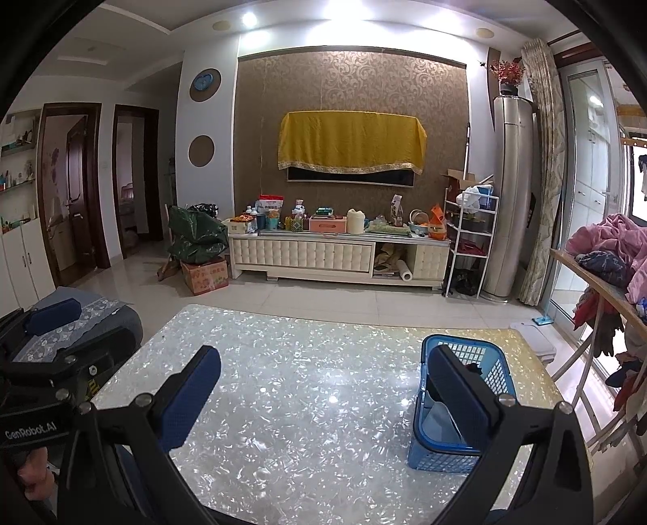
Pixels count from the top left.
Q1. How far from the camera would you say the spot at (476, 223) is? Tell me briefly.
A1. It's about 1.57 m away.

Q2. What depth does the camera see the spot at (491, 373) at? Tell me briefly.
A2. Close to 0.40 m.

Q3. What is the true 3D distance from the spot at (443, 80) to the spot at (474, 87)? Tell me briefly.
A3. Roughly 0.31 m.

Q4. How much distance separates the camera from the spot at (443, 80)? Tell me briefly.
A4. Close to 1.48 m.

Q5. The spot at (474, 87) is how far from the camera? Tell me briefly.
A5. Around 1.42 m.

